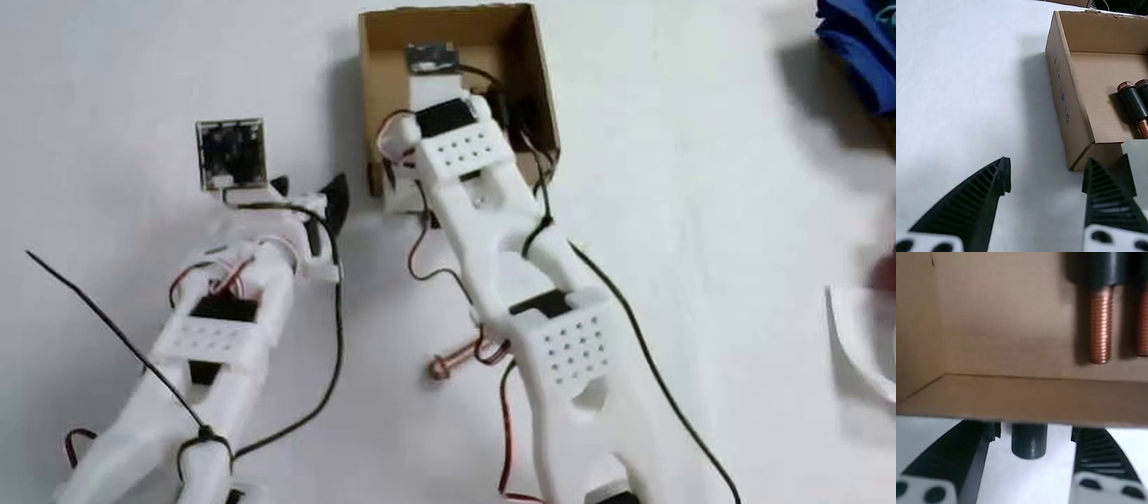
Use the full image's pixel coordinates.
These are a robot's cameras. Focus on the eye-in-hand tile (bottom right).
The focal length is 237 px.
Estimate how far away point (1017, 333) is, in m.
0.119
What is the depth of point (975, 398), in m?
0.099
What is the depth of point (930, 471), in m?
0.084
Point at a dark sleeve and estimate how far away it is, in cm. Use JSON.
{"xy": [1029, 441], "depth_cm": 11.5}
